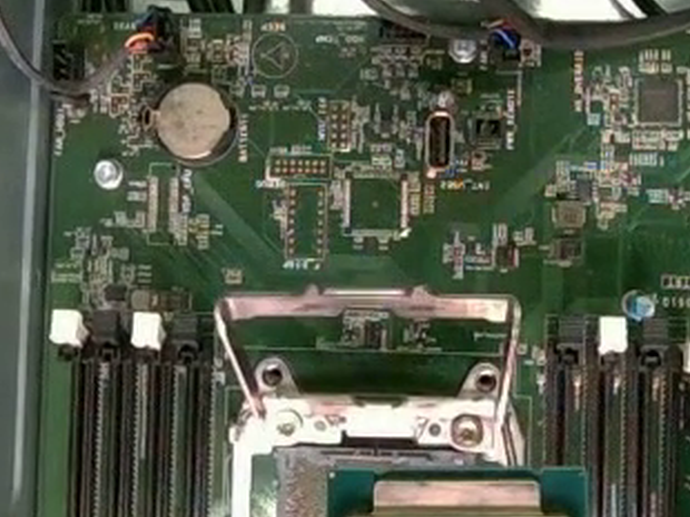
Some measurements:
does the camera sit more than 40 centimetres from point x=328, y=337 no
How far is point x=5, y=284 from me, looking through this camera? about 22.8 centimetres
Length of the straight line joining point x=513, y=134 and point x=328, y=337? about 7.3 centimetres
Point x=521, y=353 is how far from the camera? about 23.0 centimetres
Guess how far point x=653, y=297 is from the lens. about 22.7 centimetres
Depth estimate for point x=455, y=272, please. about 23.2 centimetres
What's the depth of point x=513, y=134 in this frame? about 23.1 centimetres
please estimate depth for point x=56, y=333 about 22.4 centimetres
